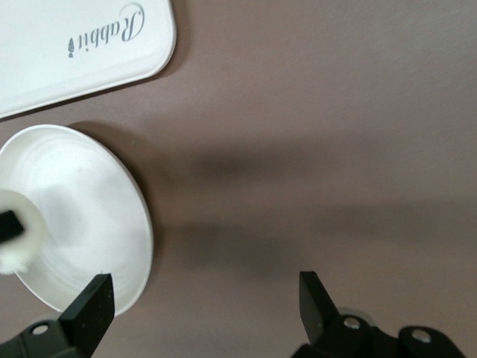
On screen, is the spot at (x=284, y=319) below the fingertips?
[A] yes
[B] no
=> A
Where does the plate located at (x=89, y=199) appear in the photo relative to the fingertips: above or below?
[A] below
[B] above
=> B
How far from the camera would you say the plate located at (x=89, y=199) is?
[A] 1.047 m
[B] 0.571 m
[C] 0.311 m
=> C
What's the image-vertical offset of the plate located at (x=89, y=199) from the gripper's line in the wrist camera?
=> 0.007 m up
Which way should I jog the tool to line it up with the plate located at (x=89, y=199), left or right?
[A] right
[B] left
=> B
